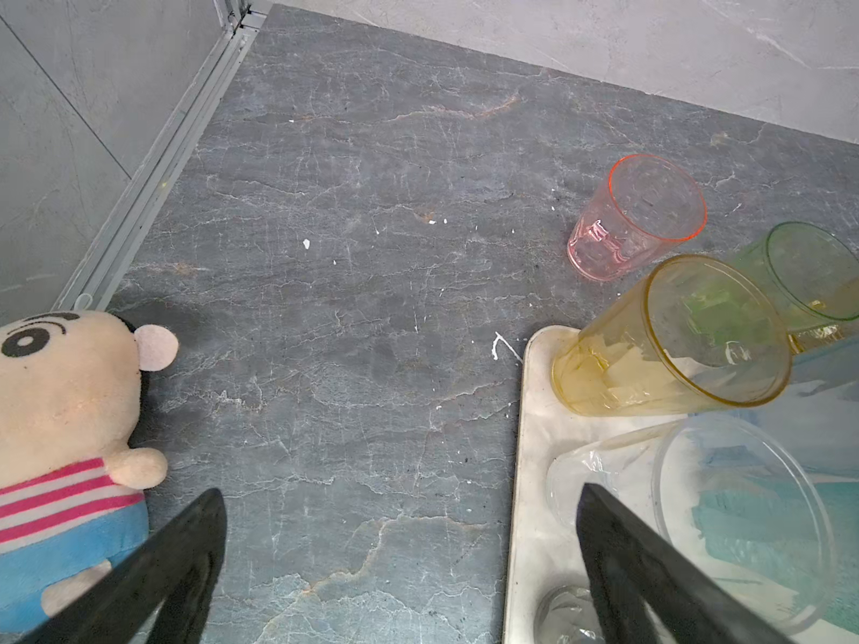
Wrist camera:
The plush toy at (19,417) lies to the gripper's left.
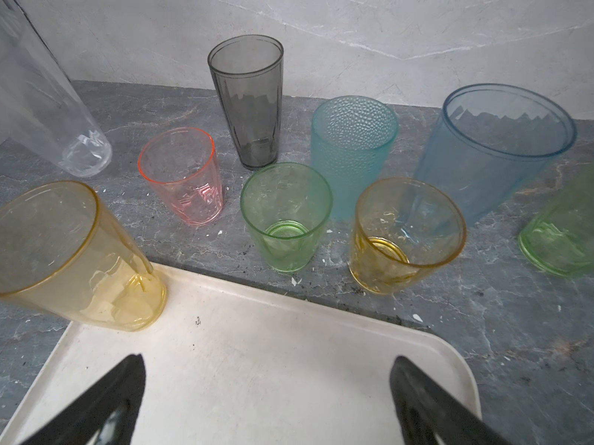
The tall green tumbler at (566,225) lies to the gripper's right.
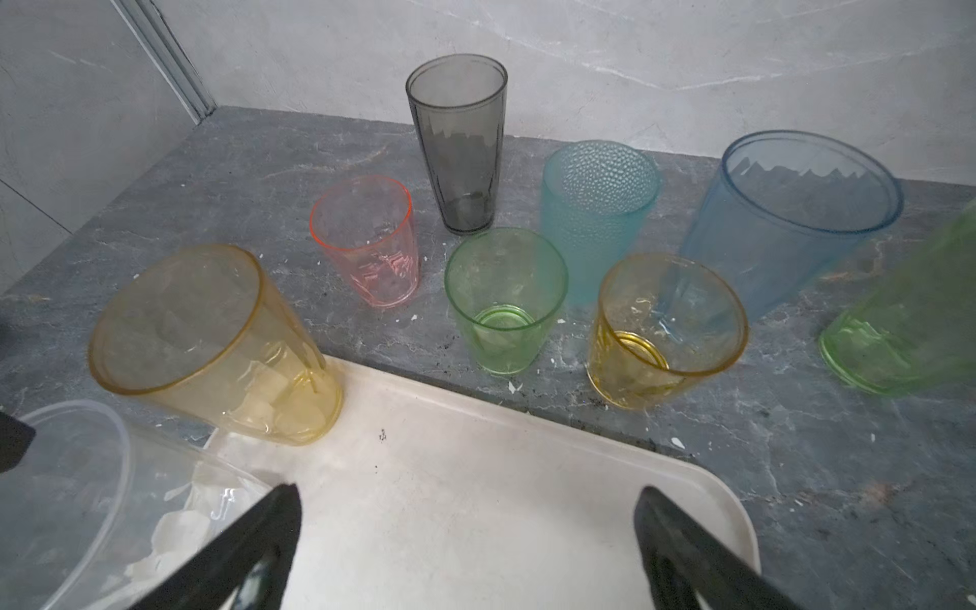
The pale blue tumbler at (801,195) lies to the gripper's right.
